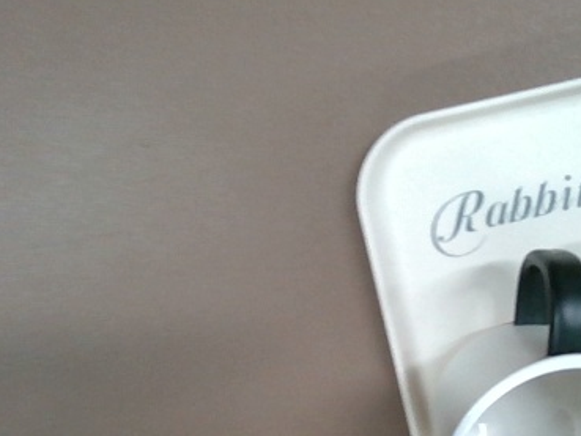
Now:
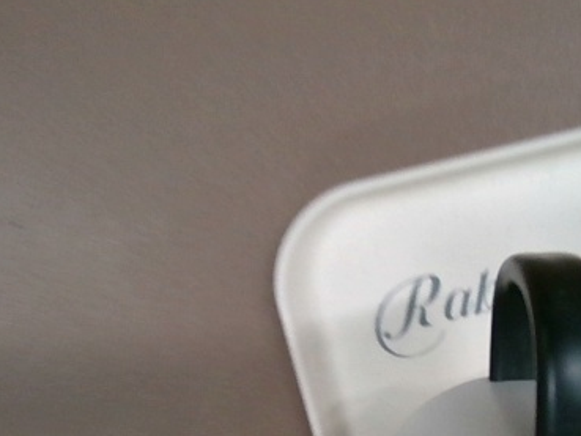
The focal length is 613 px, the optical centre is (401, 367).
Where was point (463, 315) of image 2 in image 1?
[500, 223]
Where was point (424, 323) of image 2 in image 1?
[469, 229]
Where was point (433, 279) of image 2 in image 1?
[478, 193]
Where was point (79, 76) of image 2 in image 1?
[200, 24]
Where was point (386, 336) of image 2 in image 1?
[440, 239]
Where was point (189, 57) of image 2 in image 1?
[289, 11]
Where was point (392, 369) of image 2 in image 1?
[444, 266]
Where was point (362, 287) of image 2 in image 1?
[423, 200]
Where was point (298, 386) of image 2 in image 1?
[369, 281]
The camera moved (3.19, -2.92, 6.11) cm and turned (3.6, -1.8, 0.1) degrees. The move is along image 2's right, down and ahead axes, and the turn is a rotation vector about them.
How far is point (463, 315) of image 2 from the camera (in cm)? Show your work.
Match in image 1: (500, 223)
Lens distortion: small
With the camera's turn undone = (500, 223) rotated by (-3.6, 1.8, -0.1) degrees = (518, 262)
Parallax in x = 518 − 463 = 55 px
Pixels from centre = 518 − 401 = 117 px
Depth = (focal length × move right − pixels from centre × move ahead) / parallax = (613 × 3.19 − 117 × 6.11) / 55 = (1955.47 − 714.87) / 55 = 1240.6 / 55 = 22.6 cm
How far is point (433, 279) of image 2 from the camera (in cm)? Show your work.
Match in image 1: (478, 193)
Lens distortion: small
With the camera's turn undone = (478, 193) rotated by (-3.6, 1.8, -0.1) degrees = (496, 233)
Parallax in x = 496 − 433 = 63 px
Pixels from centre = 496 − 401 = 95 px
Depth = (focal length × move right − pixels from centre × move ahead) / parallax = (613 × 3.19 − 95 × 6.11) / 63 = (1955.47 − 580.45) / 63 = 1375.02 / 63 = 21.8 cm
